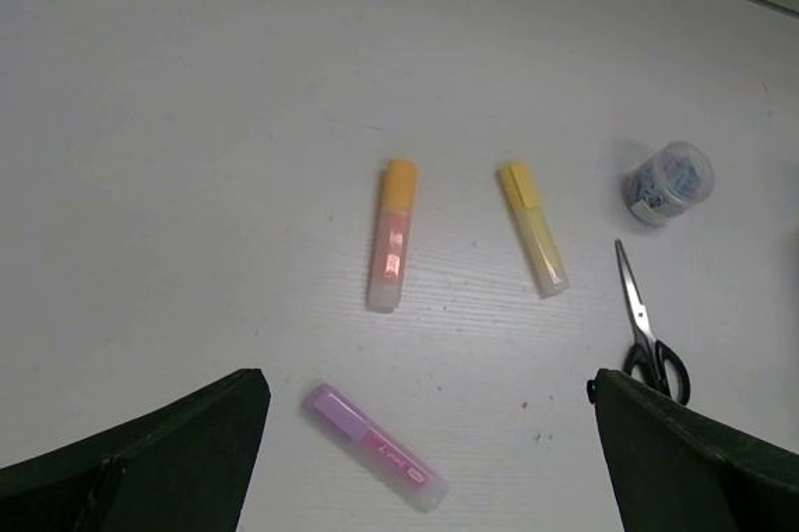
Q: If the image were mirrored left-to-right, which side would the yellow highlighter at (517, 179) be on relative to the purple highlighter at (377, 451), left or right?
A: left
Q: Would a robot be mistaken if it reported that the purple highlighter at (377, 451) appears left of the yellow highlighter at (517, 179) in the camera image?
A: no
